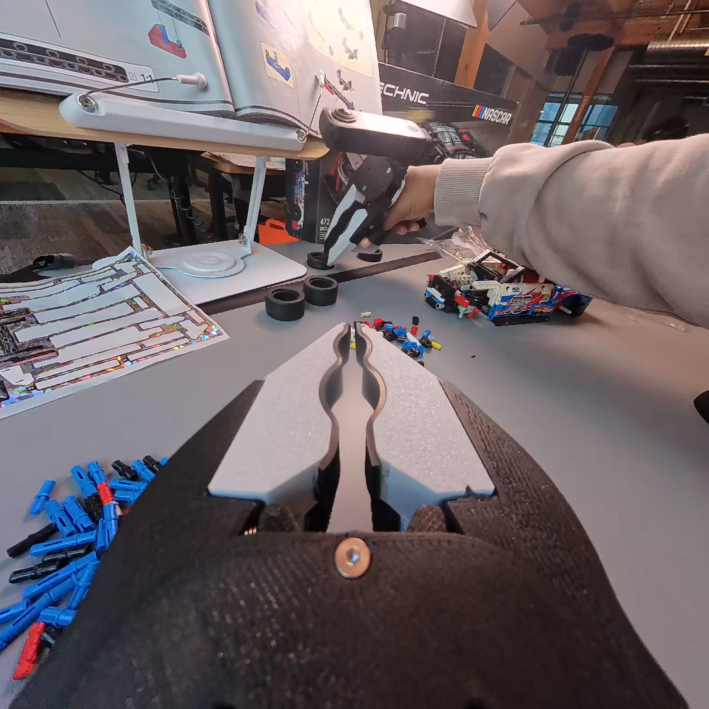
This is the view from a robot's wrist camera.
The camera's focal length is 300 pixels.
- Does the spot at pixel x=481, y=189 sit beyond the 6 inches mark from the camera?
a) Yes b) No
- a
- How far from the camera would you say the spot at pixel x=561, y=655 is?
a) 3.0 inches b) 1.6 inches
- b
- Please compare the spot at pixel x=448, y=137 and the spot at pixel x=526, y=613 and say which is nearer to the camera.
a) the spot at pixel x=526, y=613 b) the spot at pixel x=448, y=137
- a
- The spot at pixel x=569, y=33 to the spot at pixel x=526, y=613, how far?
a) 532.3 inches b) 290.7 inches c) 158.7 inches
- b
- Where along the depth axis is the spot at pixel x=34, y=157, counting from the camera?
a) 12.3 inches b) 18.3 inches c) 40.5 inches d) 27.2 inches
- c
- What is the distance between the camera and the spot at pixel x=569, y=33?
a) 177.7 inches b) 33.0 inches c) 57.9 inches d) 101.4 inches
- a
- In this photo, does the spot at pixel x=89, y=98 lie less than 4 inches from the point the shot was taken from?
a) Yes b) No
- b
